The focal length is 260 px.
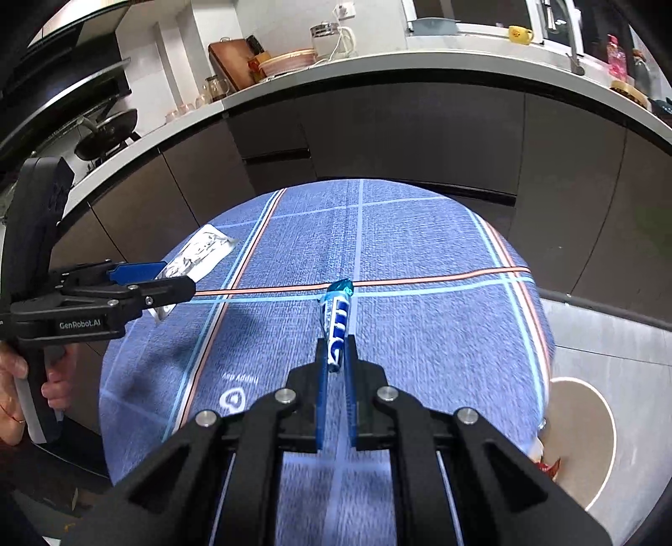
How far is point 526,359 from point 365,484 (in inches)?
5.97

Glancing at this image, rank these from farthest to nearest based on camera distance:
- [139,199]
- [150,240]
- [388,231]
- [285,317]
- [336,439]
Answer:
[150,240]
[139,199]
[388,231]
[285,317]
[336,439]

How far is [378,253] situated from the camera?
28.5 cm

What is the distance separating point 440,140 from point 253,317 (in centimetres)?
65.7

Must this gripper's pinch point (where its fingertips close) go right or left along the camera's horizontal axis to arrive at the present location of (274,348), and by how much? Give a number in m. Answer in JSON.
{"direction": "left", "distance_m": 0.058}

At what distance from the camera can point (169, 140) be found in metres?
0.664

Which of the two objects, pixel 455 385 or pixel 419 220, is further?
pixel 419 220

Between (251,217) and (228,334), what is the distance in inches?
9.32

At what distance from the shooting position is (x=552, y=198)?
522 mm

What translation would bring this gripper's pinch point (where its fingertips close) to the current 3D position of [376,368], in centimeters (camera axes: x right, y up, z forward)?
(1.4, 0.2, -3.3)

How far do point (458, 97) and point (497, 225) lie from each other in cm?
41.2

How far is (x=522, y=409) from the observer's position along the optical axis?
0.132 metres

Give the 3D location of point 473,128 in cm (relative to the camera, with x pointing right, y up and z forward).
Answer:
(35.5, 39.5, 52.3)

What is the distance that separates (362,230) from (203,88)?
1357 mm

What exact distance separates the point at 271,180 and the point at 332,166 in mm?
314

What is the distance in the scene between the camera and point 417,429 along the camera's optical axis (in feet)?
0.205

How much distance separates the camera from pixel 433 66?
44.3cm

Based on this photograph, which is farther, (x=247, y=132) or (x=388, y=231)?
(x=247, y=132)

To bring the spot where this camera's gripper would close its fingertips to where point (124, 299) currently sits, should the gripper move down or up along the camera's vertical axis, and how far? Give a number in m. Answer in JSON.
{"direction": "up", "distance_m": 0.025}

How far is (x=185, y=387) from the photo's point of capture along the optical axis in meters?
0.208

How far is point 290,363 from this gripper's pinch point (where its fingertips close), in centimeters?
9.8

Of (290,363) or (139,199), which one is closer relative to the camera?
(290,363)

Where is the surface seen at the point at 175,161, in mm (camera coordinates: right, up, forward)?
(-573, 418, 715)

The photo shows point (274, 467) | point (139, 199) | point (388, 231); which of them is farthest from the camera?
point (139, 199)

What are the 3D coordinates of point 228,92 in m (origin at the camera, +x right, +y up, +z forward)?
(-0.553, 0.954, 0.977)

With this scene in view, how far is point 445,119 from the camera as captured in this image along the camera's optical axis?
54.4 cm

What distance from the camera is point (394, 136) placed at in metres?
0.655
